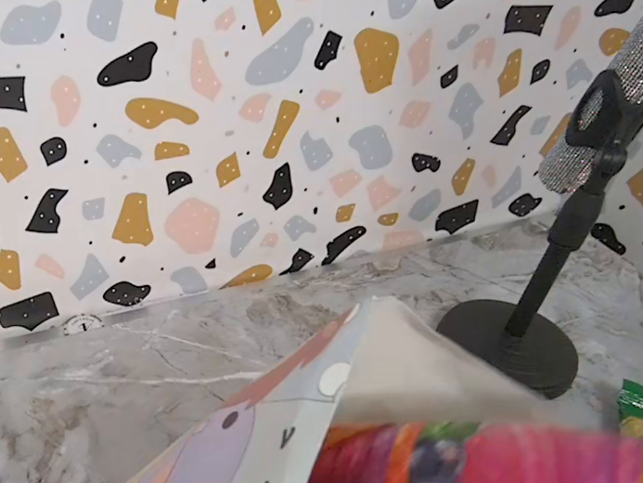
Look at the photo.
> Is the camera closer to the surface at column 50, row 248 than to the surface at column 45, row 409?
nope
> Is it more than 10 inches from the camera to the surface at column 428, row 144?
yep
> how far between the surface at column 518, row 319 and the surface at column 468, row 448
19.6 inches
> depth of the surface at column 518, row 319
24.1 inches
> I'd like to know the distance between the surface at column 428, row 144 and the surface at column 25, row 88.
16.5 inches
